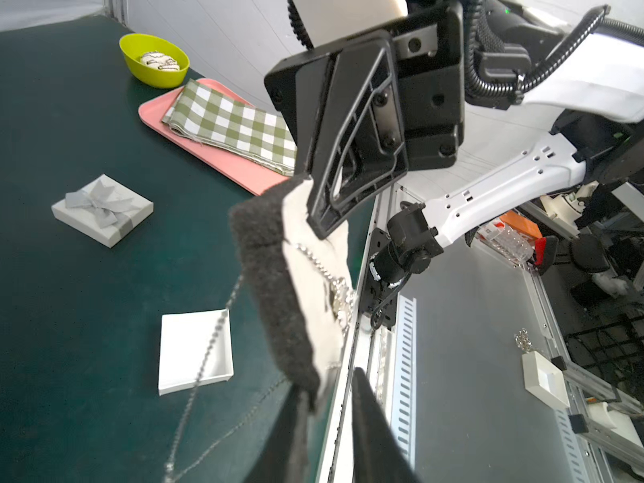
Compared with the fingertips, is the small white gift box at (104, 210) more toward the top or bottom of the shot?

The small white gift box at (104, 210) is closer to the top edge than the fingertips.

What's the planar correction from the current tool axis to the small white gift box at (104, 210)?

You'd move 0.283 m to the left and 0.041 m down.

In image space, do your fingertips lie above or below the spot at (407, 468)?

The fingertips appear above the spot at (407, 468) in the image.

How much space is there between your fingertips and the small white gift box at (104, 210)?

0.382 m away.

